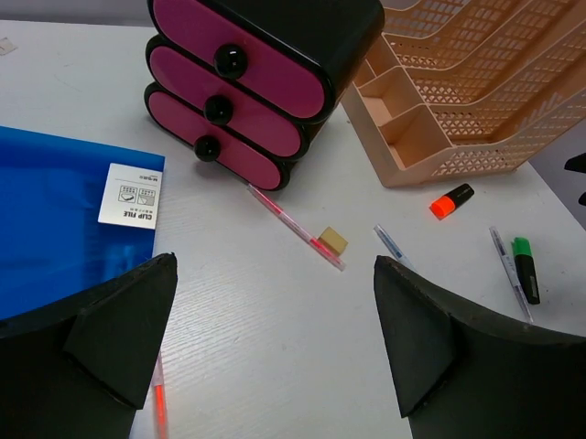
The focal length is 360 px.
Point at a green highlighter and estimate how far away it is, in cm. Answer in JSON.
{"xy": [522, 247], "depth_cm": 55.2}
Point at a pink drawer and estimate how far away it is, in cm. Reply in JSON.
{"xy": [184, 78], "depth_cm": 36.6}
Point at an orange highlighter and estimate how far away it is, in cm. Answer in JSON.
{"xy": [456, 197], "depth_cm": 55.6}
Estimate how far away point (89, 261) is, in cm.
33.4
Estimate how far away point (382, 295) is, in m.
0.137
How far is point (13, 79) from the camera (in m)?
0.410
